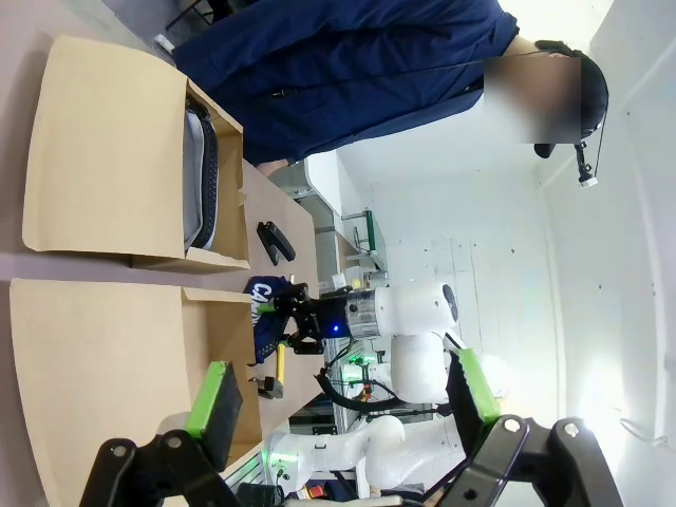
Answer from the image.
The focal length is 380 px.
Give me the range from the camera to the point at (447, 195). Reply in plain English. Maybe 3.73 m.
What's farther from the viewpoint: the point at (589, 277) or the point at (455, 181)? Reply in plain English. The point at (455, 181) is deeper.
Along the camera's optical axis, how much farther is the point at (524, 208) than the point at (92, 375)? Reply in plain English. It's 3.28 m deeper.
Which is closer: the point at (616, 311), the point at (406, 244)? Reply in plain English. The point at (616, 311) is closest.
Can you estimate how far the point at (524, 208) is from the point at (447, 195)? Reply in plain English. The distance is about 0.82 m.
